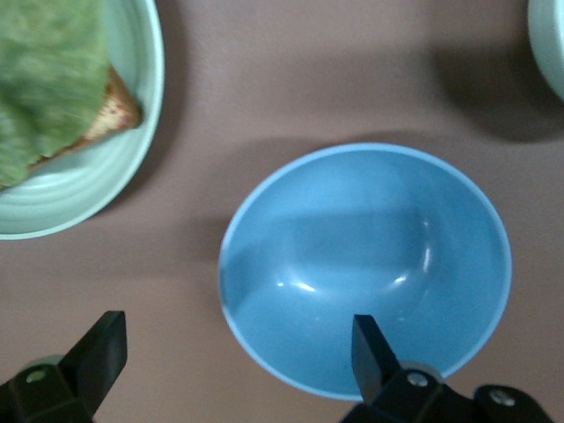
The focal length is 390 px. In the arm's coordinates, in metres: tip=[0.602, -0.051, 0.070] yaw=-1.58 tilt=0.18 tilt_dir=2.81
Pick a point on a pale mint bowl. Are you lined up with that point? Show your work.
Pale mint bowl: pixel (552, 16)
Where the gripper would land: (249, 282)
Gap right in the image ≈ 0.136 m
Gap up in the image ≈ 0.129 m
Image right, in the arm's axes = (cos(yaw), sin(yaw)) = (cos(-1.58), sin(-1.58)) = (-0.009, -1.000)
Image up, in the arm's axes = (-sin(yaw), cos(yaw)) = (1.000, -0.009)
Move = gap right · image right + gap up · image up = 0.136 · (-0.009, -1.000) + 0.129 · (1.000, -0.009) = (0.128, -0.137) m
Goal = tip + move = (0.602, -0.051) + (0.128, -0.137) = (0.730, -0.188) m
Length of the move = √(0.128² + (-0.137)²) = 0.187 m
Lined up (within 0.02 m)? 0.187 ≥ 0.02, so no
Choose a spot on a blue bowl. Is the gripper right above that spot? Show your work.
Blue bowl: pixel (378, 230)
Where the gripper would land: (249, 282)
Gap right in the image ≈ 0.074 m
Gap up in the image ≈ 0.020 m
Image right, in the arm's axes = (cos(yaw), sin(yaw)) = (cos(-1.58), sin(-1.58)) = (-0.009, -1.000)
Image up, in the arm's axes = (-sin(yaw), cos(yaw)) = (1.000, -0.009)
Move = gap right · image right + gap up · image up = 0.074 · (-0.009, -1.000) + 0.020 · (1.000, -0.009) = (0.019, -0.074) m
Goal = tip + move = (0.602, -0.051) + (0.019, -0.074) = (0.621, -0.125) m
Length of the move = √(0.019² + (-0.074)²) = 0.076 m
Lined up (within 0.02 m)? 0.076 ≥ 0.02, so no
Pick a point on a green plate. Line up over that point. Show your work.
Green plate: pixel (78, 184)
Where the gripper would land: (249, 282)
Gap right in the image ≈ -0.101 m
Gap up in the image ≈ 0.049 m
Image right, in the arm's axes = (cos(yaw), sin(yaw)) = (cos(-1.58), sin(-1.58)) = (-0.009, -1.000)
Image up, in the arm's axes = (-sin(yaw), cos(yaw)) = (1.000, -0.009)
Move = gap right · image right + gap up · image up = -0.101 · (-0.009, -1.000) + 0.049 · (1.000, -0.009) = (0.050, 0.101) m
Goal = tip + move = (0.602, -0.051) + (0.050, 0.101) = (0.652, 0.050) m
Length of the move = √(0.050² + 0.101²) = 0.113 m
Lined up before moving (within 0.02 m)? 0.113 ≥ 0.02, so no
